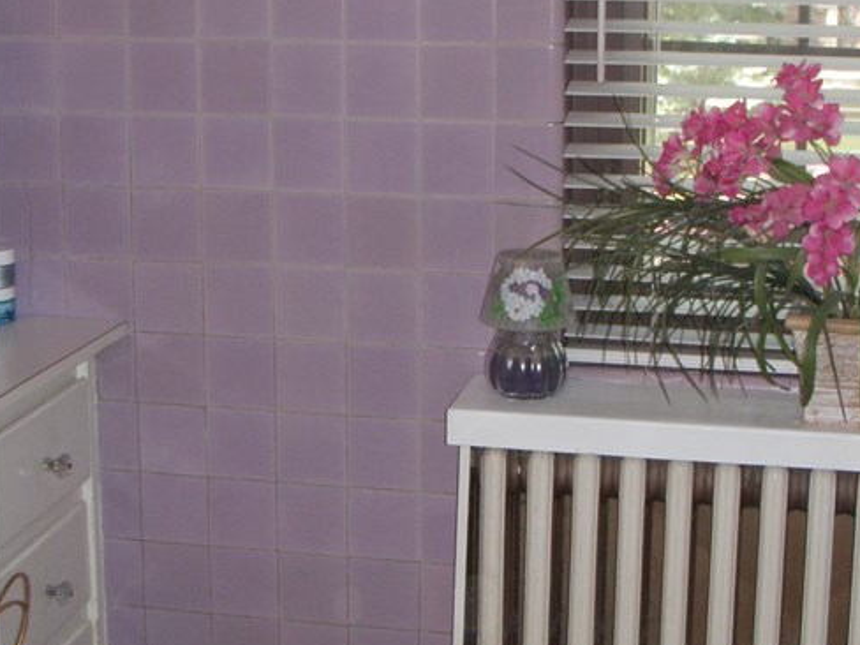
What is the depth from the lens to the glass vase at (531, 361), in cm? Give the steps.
Edge pixels: (485, 365), (567, 365)
True size parallel to the image plane ≈ 11.5 cm
Size in pixels = 567 - 485 = 82 px
Focal length ≈ 1980 px
Distance = focal length × true size / size in pixels = 1980 × 11.5 / 82 = 277.7 cm
